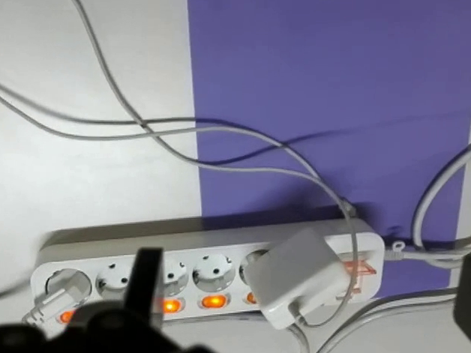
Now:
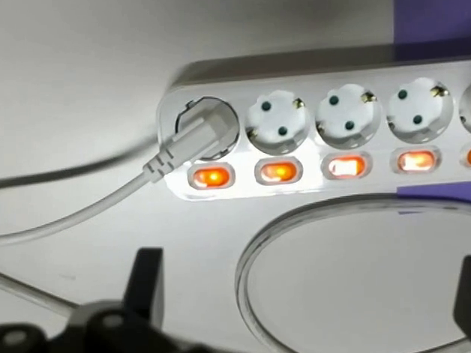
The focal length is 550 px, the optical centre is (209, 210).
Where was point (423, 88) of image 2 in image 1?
[216, 257]
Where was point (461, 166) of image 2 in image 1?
[243, 302]
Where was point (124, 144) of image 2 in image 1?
[5, 283]
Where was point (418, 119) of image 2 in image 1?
[216, 271]
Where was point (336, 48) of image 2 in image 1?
[161, 220]
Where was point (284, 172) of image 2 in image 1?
hidden
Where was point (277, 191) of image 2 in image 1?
hidden
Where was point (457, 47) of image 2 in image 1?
[243, 219]
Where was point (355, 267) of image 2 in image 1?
out of view
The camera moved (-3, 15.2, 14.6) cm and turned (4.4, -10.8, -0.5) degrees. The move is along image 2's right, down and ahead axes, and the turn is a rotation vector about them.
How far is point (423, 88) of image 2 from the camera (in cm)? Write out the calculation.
In image 1: (216, 257)
Lens distortion: small
Without the rotation = (216, 257) rotated by (-4.4, 10.8, 0.5) degrees = (321, 302)
Disparity in y = 302 − 88 = 214 px
Pixels from centre = 302 − 210 = 92 px
Depth = (focal length × move down − pixels from centre × move ahead) / disparity = (550 × 15.2 − 92 × 14.6) / 214 = (8360 − 1343.2) / 214 = 7016.8 / 214 = 32.8 cm
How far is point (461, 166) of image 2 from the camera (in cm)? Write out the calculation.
In image 1: (243, 302)
Lens distortion: small
Without the rotation = (243, 302) rotated by (-4.4, 10.8, 0.5) degrees = (350, 350)
Disparity in y = 350 − 166 = 184 px
Pixels from centre = 350 − 210 = 140 px
Depth = (focal length × move down − pixels from centre × move ahead) / disparity = (550 × 15.2 − 140 × 14.6) / 184 = (8360 − 2044) / 184 = 6316 / 184 = 34.3 cm
